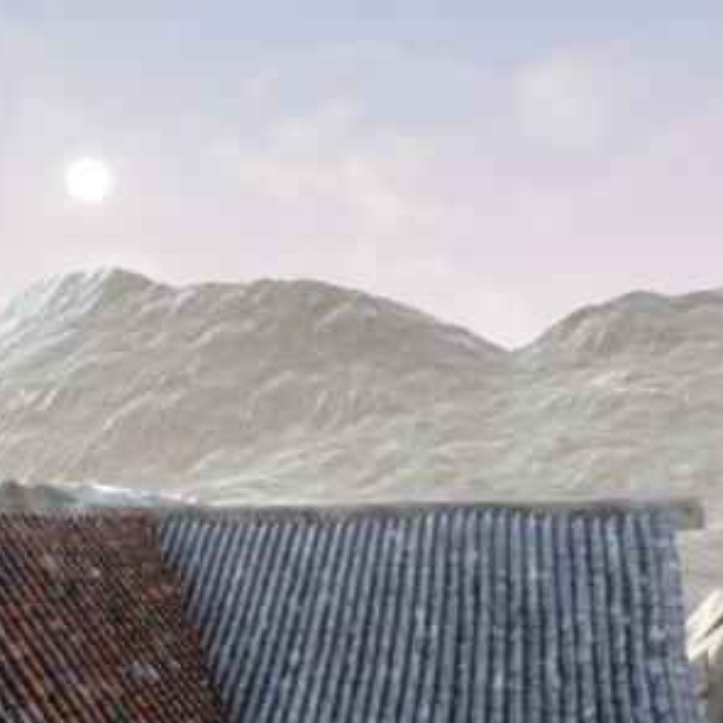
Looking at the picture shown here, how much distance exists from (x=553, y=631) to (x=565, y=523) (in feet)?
5.02

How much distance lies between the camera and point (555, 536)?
33.2 feet

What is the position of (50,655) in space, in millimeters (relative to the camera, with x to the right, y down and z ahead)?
(-3117, 2941, 7478)

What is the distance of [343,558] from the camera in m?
10.6

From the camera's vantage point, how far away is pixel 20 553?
848 centimetres

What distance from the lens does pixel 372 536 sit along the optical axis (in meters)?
10.8

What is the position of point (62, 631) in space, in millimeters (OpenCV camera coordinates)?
(-3172, 2857, 7927)

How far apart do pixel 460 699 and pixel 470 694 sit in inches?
4.7

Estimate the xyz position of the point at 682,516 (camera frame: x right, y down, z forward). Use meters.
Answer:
(3.81, 1.91, 9.99)

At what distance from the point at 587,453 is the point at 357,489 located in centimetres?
2268

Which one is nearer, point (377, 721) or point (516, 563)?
point (377, 721)

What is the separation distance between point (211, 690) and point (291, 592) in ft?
5.31

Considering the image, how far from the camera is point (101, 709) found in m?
7.43

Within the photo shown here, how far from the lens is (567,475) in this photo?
72.4 metres

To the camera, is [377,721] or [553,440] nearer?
[377,721]

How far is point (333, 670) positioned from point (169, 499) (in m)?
20.2

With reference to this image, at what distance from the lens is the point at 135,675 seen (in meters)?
8.27

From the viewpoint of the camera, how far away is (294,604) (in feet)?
33.2

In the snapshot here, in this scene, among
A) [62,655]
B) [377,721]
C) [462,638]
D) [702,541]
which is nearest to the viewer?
[62,655]

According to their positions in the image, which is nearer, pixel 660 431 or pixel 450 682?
pixel 450 682

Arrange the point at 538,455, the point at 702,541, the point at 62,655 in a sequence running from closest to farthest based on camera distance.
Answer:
the point at 62,655, the point at 702,541, the point at 538,455

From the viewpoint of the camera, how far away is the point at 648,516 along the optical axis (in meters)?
10.0

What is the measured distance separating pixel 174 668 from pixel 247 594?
1558mm
